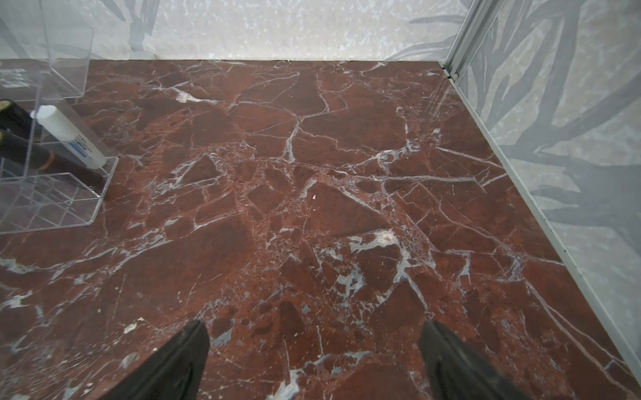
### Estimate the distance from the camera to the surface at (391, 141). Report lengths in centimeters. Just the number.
31.0

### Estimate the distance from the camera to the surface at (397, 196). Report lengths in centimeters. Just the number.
26.4

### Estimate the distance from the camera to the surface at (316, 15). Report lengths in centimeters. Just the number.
39.7

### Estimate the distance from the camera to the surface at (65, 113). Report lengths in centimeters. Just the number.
22.2

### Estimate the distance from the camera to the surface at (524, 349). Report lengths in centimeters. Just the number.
18.9

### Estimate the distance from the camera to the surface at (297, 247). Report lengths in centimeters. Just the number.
22.8

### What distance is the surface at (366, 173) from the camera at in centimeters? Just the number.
28.1

